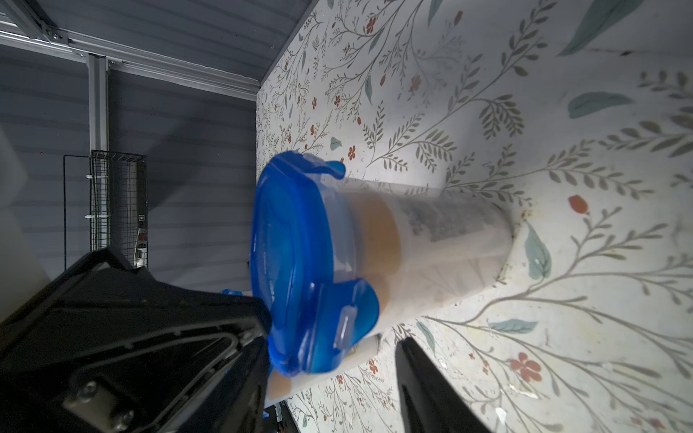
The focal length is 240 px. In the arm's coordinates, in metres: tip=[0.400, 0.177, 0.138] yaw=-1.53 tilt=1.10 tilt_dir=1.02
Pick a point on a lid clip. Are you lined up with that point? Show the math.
Lid clip: pixel (352, 311)
Where the gripper would land, going straight down: (505, 300)
Offset right in the image ≈ 0.013 m, after correcting for the viewing angle (in raw pixels, the point is left of the landing spot)
Offset up in the image ≈ 0.017 m, after correcting for the viewing angle (in raw pixels, the point is below the landing spot)
Image right, in the arm's axes = (cos(yaw), sin(yaw)) = (cos(-1.53), sin(-1.53)) = (0.041, -0.999)
Image up, in the arm's axes = (-sin(yaw), cos(yaw)) = (0.999, 0.041)
Move = offset right × image right + offset up × image up = 0.013 × (0.041, -0.999) + 0.017 × (0.999, 0.041) = (0.018, -0.012) m
New position = tip + move = (0.400, 0.177) + (0.018, -0.012) = (0.418, 0.165) m
Length of the move = √(0.018² + (-0.012)²) = 0.022 m
Lined up (within 0.02 m)? 0.022 ≥ 0.02, so no
